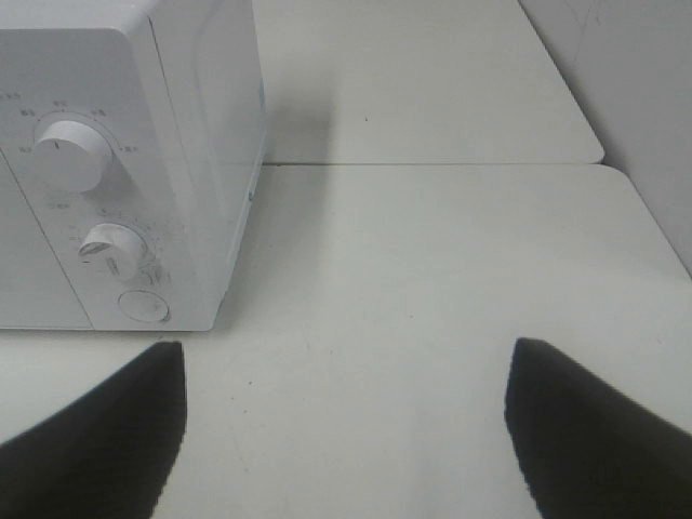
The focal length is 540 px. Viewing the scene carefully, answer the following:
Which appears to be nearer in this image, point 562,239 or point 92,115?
point 92,115

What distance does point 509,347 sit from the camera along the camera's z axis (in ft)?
1.390

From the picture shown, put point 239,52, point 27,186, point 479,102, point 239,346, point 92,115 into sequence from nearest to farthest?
point 92,115, point 27,186, point 239,346, point 239,52, point 479,102

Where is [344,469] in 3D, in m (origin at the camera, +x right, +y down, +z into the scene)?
(-0.001, 0.150, 0.352)

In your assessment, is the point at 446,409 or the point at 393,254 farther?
the point at 393,254

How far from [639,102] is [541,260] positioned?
0.211 metres

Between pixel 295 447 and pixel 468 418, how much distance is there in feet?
0.396

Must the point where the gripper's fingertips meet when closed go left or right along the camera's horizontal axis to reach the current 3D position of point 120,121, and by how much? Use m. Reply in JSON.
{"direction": "left", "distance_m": 0.123}

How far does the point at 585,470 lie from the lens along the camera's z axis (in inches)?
3.48

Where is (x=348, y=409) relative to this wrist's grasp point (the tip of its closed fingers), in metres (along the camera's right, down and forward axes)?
(0.002, 0.090, 0.264)

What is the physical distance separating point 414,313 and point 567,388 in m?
0.359

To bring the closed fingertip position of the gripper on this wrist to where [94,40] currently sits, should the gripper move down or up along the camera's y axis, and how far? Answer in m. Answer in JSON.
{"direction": "up", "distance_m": 0.128}

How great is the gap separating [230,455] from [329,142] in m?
0.395

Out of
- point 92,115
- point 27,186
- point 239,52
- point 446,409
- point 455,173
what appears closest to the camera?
point 92,115

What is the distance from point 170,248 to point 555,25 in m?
0.683

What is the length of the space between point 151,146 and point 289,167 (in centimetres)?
31.3

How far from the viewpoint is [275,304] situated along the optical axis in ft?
1.509

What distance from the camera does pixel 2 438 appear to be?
0.373 m

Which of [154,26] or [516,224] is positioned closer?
[154,26]

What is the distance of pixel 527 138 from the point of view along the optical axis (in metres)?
0.652

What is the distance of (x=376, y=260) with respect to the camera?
1.641 ft

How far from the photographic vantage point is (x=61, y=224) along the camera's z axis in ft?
1.136

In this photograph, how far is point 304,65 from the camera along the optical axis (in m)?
0.809

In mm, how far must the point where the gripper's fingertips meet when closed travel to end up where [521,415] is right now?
37

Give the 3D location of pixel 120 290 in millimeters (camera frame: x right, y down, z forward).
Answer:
(-161, 37, 387)

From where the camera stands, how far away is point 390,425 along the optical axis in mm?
374

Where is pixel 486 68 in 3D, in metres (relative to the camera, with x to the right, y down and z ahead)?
(0.205, -0.248, 0.793)
